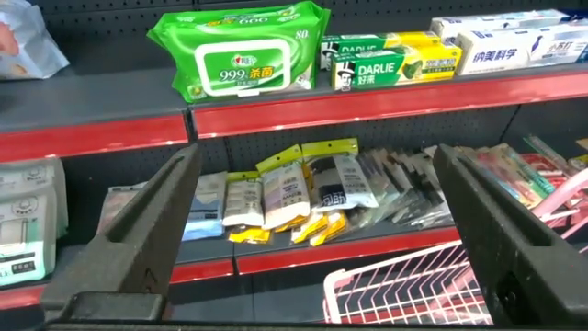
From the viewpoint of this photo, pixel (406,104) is 18.0 in away.
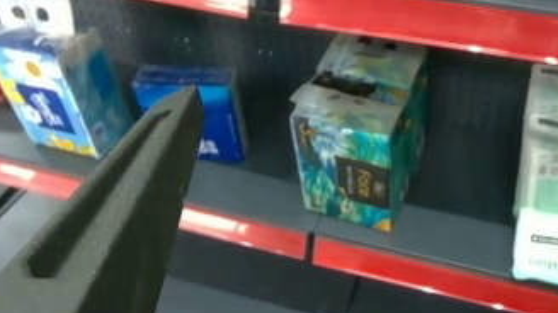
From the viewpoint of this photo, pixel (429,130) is 35.6 in away.
